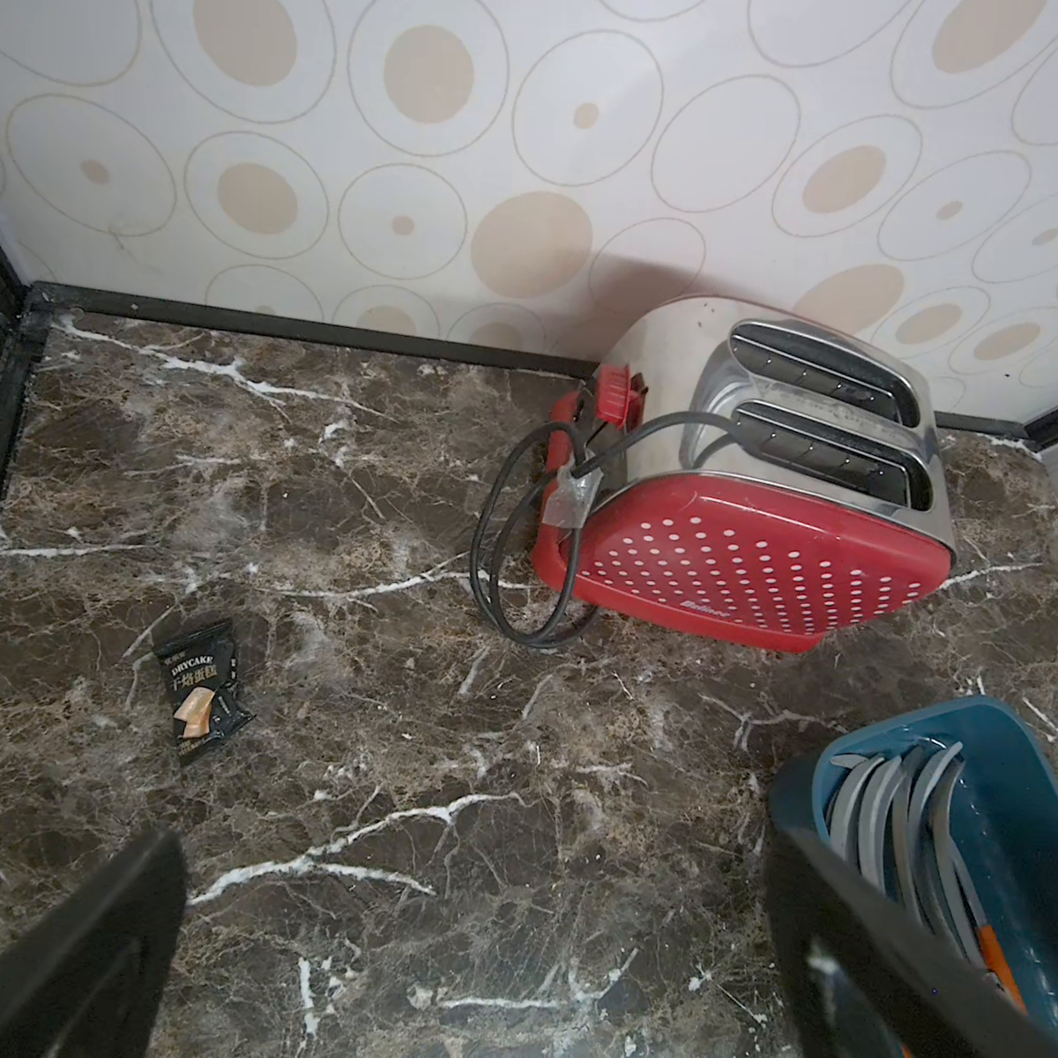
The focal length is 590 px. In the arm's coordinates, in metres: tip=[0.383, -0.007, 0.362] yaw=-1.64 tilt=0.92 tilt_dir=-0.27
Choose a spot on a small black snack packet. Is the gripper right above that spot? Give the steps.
Small black snack packet: pixel (197, 659)
Where the gripper would land: (348, 825)
Error right in the picture ≈ -0.110 m
Error up in the picture ≈ 0.098 m
Picture right, in the arm's axes = (cos(yaw), sin(yaw)) = (cos(-1.64), sin(-1.64)) = (-0.069, -0.998)
Picture up, in the arm's axes = (-sin(yaw), cos(yaw)) = (0.998, -0.069)
Move = error right · picture right + error up · picture up = -0.110 · (-0.069, -0.998) + 0.098 · (0.998, -0.069) = (0.105, 0.103) m
Goal = tip + move = (0.383, -0.007) + (0.105, 0.103) = (0.488, 0.096) m
Length of the move = √(0.105² + 0.103²) = 0.147 m
Lined up (within 0.02 m)? 0.147 ≥ 0.02, so no
